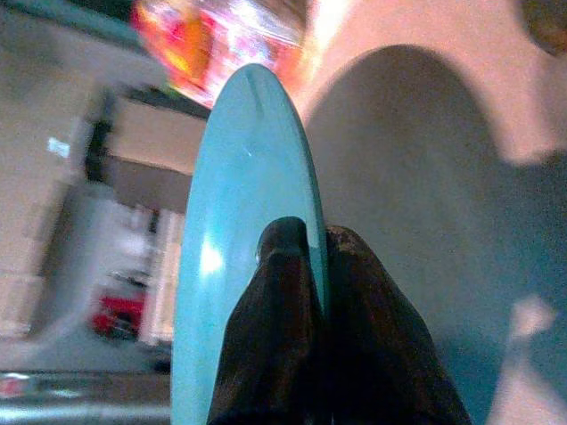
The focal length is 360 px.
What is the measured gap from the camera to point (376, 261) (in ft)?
0.25

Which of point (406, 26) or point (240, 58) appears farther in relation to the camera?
point (240, 58)

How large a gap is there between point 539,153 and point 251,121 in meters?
0.12

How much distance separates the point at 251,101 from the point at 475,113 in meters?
0.09

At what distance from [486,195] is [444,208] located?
18 millimetres

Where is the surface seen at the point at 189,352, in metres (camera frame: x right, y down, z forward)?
(-0.061, 0.091, 0.236)

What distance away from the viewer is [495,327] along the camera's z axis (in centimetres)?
11.0

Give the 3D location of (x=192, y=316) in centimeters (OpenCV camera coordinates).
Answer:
(-6.2, 7.0, 24.5)

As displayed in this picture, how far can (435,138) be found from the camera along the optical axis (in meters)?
0.15

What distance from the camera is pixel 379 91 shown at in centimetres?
19.4

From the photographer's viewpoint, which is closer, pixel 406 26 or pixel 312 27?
pixel 406 26

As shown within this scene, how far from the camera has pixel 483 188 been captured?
0.12m

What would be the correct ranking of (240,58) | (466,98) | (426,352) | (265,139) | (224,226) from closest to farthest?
(426,352)
(466,98)
(265,139)
(224,226)
(240,58)

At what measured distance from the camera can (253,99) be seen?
160mm

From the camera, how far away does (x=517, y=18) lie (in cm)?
11.9

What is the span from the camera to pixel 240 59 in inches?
12.23

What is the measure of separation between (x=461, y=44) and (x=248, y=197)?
12.4cm

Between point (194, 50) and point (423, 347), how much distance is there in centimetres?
32.0

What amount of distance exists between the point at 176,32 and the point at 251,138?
0.644 ft

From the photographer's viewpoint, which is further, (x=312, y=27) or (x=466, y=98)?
(x=312, y=27)

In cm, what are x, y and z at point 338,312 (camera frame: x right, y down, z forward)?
(1.0, 1.8, 6.7)

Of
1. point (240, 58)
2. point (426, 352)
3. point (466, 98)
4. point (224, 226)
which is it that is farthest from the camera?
point (240, 58)

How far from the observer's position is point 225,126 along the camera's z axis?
19.6 centimetres
